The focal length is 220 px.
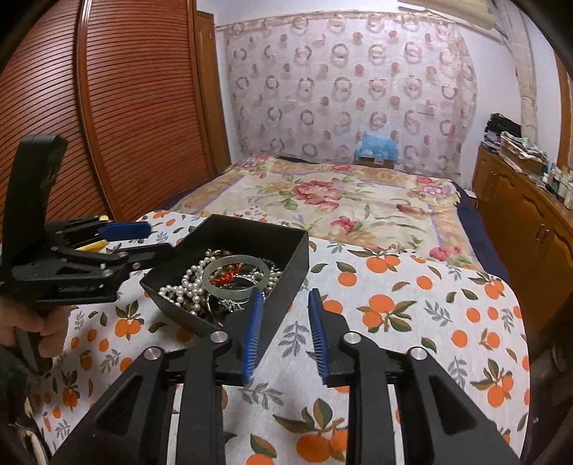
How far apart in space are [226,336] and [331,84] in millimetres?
2032

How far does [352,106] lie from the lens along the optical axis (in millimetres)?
1579

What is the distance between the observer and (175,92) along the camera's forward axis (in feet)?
2.832

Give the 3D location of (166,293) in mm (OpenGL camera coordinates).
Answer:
(-128, -57, -210)

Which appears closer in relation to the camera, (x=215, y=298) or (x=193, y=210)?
(x=215, y=298)

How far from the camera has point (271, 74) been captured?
159.8cm

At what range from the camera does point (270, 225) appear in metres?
0.233

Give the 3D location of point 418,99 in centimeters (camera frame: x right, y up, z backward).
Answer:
(109.9, 116.9, -129.3)

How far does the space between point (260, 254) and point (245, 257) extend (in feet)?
0.063

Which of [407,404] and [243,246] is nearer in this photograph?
[407,404]

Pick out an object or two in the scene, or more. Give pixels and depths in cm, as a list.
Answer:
- box (251, 225): 24.4 cm
- cloth (394, 304): 20.2 cm
- slatted wardrobe (125, 125): 67.1 cm

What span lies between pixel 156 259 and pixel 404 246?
2.358 feet

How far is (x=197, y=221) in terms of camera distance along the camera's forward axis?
35.8cm

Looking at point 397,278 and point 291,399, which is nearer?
point 291,399

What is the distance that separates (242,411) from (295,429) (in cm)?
4.5

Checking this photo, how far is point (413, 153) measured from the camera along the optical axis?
1.573 meters

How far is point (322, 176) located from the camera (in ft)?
3.900

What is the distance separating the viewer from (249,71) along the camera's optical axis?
163.1cm
